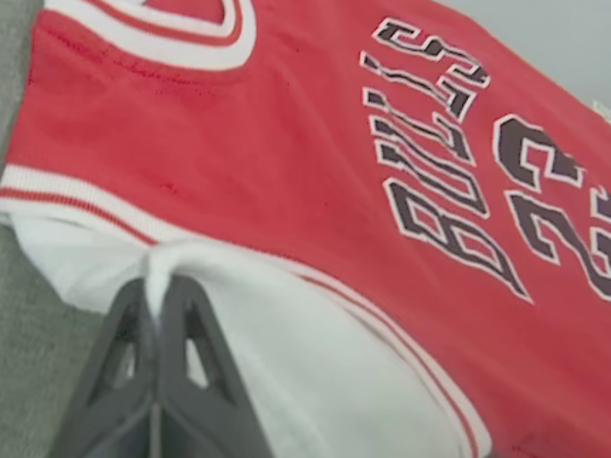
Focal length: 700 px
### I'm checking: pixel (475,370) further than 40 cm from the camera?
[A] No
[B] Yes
[A] No

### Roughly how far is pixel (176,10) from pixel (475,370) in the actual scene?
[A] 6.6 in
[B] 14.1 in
[A] 6.6 in

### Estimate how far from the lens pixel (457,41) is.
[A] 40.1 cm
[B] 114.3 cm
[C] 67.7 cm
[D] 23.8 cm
[A] 40.1 cm

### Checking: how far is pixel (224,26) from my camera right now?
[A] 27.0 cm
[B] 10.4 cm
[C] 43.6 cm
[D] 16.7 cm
[A] 27.0 cm

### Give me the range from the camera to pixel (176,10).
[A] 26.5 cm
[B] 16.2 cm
[A] 26.5 cm

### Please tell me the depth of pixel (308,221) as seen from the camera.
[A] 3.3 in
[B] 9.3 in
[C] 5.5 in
[B] 9.3 in

